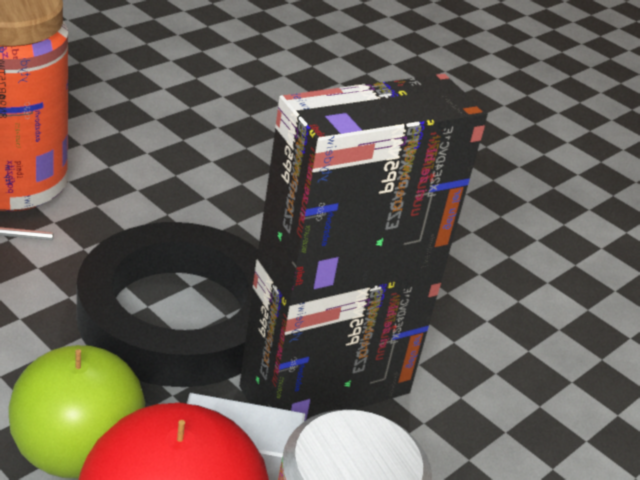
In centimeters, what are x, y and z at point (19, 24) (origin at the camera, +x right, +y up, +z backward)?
(-16.6, 11.9, -59.1)

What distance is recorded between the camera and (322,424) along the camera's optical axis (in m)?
0.382

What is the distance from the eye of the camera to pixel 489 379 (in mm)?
610

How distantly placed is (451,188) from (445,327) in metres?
0.159

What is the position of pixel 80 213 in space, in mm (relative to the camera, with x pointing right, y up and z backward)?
(-151, 17, -676)

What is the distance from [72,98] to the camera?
0.782 m

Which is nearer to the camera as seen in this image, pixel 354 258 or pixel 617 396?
pixel 354 258

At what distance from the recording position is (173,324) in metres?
0.608

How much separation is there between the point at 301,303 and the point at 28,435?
137 millimetres

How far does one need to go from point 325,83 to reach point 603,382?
35.0 cm

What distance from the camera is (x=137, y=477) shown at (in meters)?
0.429

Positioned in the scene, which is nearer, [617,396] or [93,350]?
[93,350]

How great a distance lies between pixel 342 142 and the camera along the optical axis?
45.1 centimetres

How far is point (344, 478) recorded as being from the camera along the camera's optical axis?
36.4 centimetres

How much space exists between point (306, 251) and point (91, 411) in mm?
120

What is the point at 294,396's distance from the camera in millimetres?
542

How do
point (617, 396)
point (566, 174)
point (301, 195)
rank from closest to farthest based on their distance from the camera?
point (301, 195)
point (617, 396)
point (566, 174)

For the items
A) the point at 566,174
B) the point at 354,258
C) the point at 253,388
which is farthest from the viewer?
the point at 566,174

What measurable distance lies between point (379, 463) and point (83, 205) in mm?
369

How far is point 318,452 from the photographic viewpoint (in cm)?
37.1

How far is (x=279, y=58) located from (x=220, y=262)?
0.966ft

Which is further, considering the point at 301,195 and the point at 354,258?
the point at 354,258

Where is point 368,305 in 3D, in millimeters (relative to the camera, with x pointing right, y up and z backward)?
(24, -32, -526)
